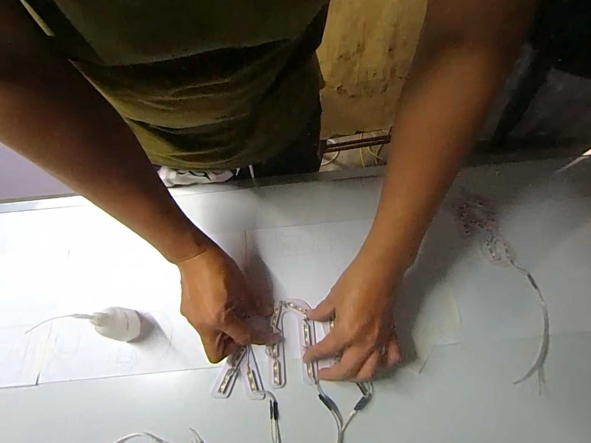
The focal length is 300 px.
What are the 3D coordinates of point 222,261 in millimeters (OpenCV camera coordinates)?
(-89, 49, 368)

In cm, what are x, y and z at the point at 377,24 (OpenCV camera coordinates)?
(21.1, -50.5, 77.3)

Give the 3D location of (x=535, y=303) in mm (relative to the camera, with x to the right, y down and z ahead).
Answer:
(332, 113, 416)

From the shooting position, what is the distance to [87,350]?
1.360 feet

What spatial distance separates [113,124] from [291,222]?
0.876 ft

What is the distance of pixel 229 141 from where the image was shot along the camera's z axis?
0.43 m

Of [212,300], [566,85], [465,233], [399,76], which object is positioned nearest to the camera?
[212,300]

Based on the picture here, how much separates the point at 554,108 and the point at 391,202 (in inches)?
17.10

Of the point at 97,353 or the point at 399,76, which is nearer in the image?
the point at 97,353

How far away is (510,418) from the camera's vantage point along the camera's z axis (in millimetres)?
381

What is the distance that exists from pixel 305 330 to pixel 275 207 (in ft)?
0.63

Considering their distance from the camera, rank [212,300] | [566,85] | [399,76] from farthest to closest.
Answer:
[399,76], [566,85], [212,300]

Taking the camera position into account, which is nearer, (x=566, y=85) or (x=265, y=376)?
(x=265, y=376)

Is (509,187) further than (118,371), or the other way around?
(509,187)

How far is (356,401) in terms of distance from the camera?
0.37 m

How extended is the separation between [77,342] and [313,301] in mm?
332

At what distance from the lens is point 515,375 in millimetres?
387

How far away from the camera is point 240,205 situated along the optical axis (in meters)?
0.50

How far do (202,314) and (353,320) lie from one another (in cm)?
17.3

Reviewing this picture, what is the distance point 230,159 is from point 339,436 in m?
0.39

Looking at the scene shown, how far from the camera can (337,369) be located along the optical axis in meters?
0.36

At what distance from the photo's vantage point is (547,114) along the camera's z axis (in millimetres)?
528

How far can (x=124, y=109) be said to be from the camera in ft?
1.02
